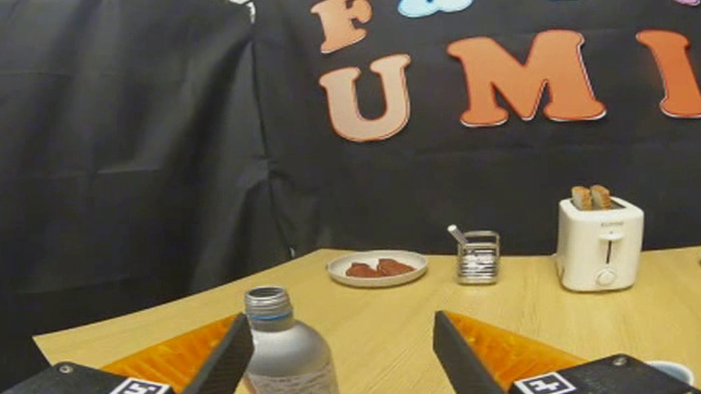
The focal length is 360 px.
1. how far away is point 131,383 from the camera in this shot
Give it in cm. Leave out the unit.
7.1
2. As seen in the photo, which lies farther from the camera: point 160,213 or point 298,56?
point 298,56
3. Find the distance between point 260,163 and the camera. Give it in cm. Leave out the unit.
138.8
